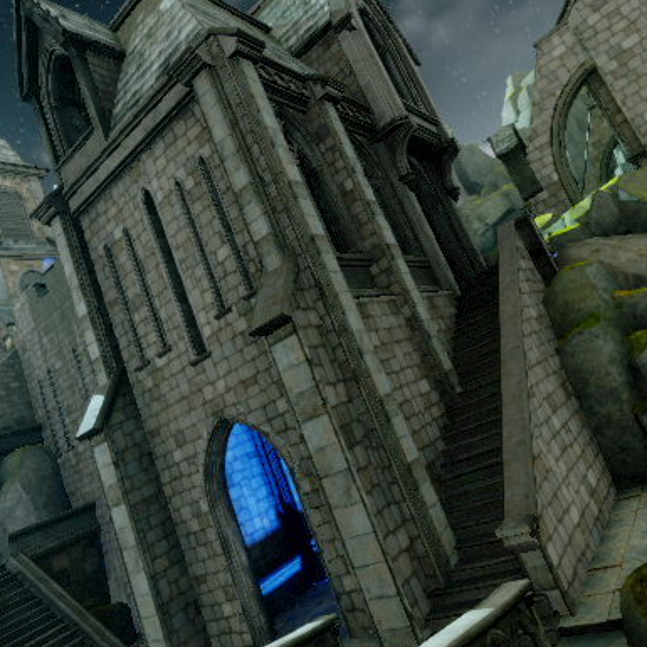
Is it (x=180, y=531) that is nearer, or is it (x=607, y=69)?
(x=180, y=531)

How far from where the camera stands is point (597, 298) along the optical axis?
1329 centimetres

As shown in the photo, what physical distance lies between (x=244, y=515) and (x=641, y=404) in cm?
1063

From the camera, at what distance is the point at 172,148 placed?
1301 centimetres

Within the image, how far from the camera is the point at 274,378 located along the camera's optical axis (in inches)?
460

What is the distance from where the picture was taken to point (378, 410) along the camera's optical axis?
33.0ft

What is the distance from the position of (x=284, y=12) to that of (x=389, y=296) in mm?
13778

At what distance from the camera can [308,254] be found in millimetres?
10569

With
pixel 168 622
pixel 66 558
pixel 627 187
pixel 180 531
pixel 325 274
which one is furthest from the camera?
pixel 66 558

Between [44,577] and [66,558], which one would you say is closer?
[44,577]

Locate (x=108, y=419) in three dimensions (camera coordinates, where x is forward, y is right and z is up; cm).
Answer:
(1377, -532, -232)

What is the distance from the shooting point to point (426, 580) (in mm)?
9636

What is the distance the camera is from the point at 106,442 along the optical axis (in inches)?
537

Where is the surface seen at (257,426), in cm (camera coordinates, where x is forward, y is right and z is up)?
(1206, -142, -220)

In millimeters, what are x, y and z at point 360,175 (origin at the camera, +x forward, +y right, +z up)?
(13908, 986, 3940)

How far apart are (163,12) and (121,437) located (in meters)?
11.6

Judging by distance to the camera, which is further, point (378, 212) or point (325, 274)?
point (378, 212)

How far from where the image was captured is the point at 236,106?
37.2 ft

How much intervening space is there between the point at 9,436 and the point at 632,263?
24.2 metres

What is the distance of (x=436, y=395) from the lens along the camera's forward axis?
12.7 meters

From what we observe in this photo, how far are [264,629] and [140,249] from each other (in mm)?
9551

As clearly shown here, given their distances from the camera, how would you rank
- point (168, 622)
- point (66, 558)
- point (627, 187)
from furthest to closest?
point (66, 558) → point (627, 187) → point (168, 622)

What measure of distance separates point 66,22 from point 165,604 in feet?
51.8
